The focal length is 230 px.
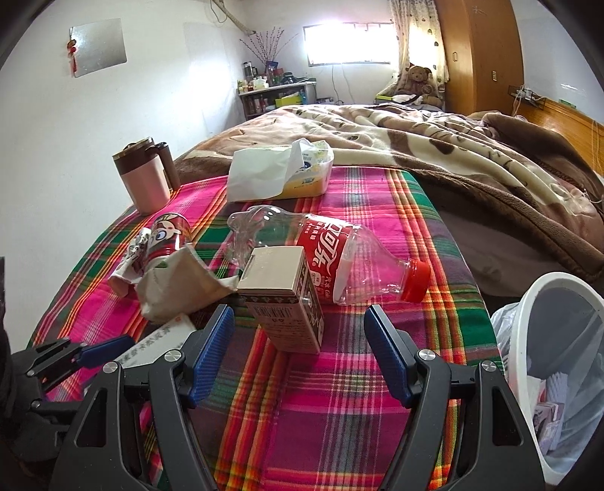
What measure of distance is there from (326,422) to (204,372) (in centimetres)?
8.6

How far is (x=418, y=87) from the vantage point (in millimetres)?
1653

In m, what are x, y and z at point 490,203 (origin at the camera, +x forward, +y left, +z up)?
(0.321, -0.368, 0.091)

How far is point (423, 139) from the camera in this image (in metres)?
0.56

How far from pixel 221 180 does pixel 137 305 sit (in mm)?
272

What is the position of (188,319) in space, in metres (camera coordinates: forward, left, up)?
(0.169, 0.087, -0.056)

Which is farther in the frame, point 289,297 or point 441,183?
point 441,183

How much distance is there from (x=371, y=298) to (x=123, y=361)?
0.675 ft

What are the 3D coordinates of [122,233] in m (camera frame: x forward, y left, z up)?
(0.329, 0.309, 0.031)

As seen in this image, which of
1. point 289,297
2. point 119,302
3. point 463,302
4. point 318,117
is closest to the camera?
point 289,297

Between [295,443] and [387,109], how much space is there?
1.62 m

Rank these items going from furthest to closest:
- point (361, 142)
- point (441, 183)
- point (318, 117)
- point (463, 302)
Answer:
point (318, 117), point (361, 142), point (441, 183), point (463, 302)

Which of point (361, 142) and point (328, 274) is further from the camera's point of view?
point (361, 142)

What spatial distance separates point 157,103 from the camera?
111.8 centimetres

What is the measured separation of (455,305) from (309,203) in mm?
210

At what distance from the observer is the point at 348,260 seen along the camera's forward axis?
0.474 ft

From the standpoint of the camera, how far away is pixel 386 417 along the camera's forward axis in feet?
0.35

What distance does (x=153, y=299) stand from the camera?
162 millimetres

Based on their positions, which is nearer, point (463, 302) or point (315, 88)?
point (463, 302)

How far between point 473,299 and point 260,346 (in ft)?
0.59

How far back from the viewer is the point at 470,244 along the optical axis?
14.61 inches

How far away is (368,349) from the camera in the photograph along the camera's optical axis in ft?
0.48

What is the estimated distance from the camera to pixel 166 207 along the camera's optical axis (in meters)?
0.37
